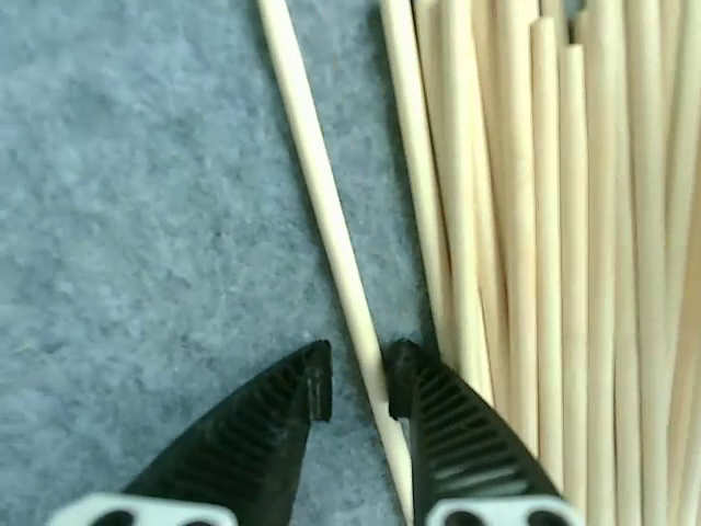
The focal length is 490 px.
I want to know how far the spot at pixel <579, 88> is from the camera. Give it in millimetres.
Answer: Roughly 98 mm
How far is the spot at pixel <579, 88> from the spot at pixel <515, 170>, in millimetres?
Answer: Roughly 20 mm
Compared with the spot at pixel <515, 170>, is the spot at pixel <486, 492> closer to the camera?
Answer: Yes
The spot at pixel <13, 481>: less than 67 mm from camera?
Answer: No
Tell me how far into the scene the spot at pixel <390, 163> sits, measured from the camera. Give it in millimetres.
Answer: Roughly 104 mm
How do the spot at pixel <663, 381> and the spot at pixel <179, 493> compare, which is closer to the camera?
Answer: The spot at pixel <179, 493>
I'm wondering how far the spot at pixel <179, 493> is from the spot at pixel <663, 381>. Give it in millimetres.
Answer: Roughly 108 mm
Calculate the distance from the spot at pixel <390, 163> to the spot at pixel <13, 481>. Give it in millimetres.
Answer: Roughly 120 mm
